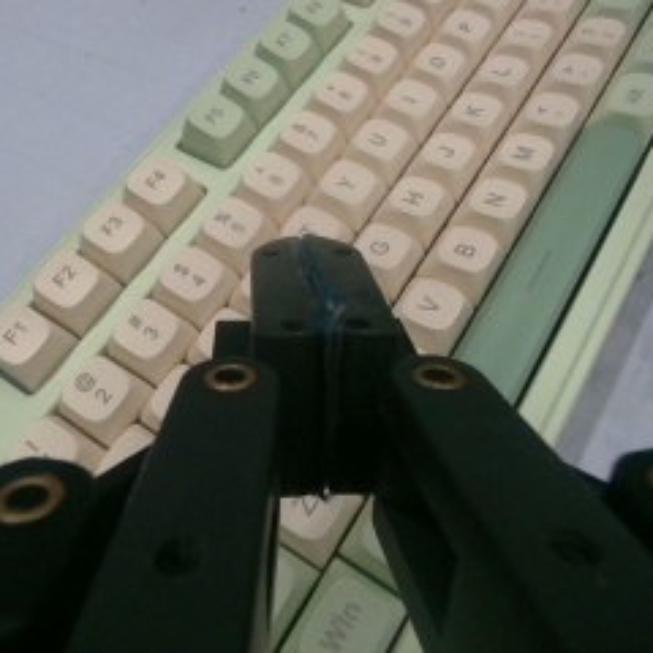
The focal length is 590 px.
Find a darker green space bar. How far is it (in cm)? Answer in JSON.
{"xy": [521, 314], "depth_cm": 14.1}
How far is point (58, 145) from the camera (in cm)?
23.9
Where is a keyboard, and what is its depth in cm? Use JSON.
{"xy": [463, 134], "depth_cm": 17.3}
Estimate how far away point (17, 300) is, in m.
0.161
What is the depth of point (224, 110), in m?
0.177
